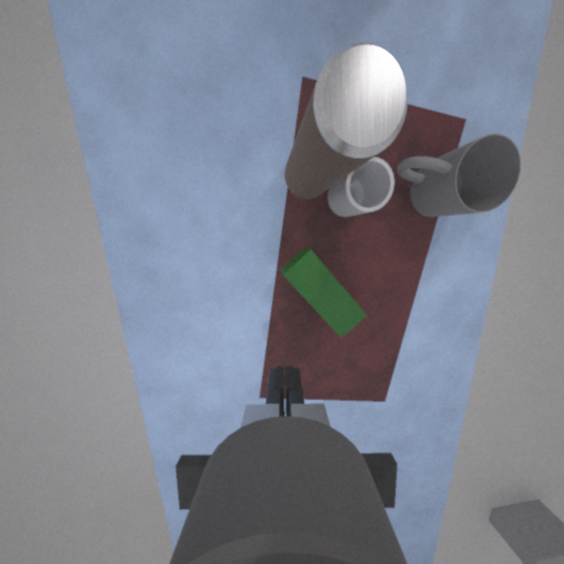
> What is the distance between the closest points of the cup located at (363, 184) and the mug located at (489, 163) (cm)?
About 2.4 centimeters
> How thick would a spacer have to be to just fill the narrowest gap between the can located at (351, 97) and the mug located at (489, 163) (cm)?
About 6.7 centimeters
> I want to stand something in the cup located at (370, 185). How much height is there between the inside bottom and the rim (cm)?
About 5.0 centimeters
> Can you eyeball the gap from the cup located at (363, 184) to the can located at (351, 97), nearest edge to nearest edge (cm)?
About 0.4 centimeters
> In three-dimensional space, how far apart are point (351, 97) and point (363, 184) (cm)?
About 14.9 centimeters
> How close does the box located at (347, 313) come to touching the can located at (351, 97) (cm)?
About 5.7 centimeters
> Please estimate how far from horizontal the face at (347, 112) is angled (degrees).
About 0 degrees
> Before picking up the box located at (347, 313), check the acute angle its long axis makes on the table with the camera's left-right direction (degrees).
About 48 degrees
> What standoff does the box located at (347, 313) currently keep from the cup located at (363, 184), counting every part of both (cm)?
About 5.7 centimeters
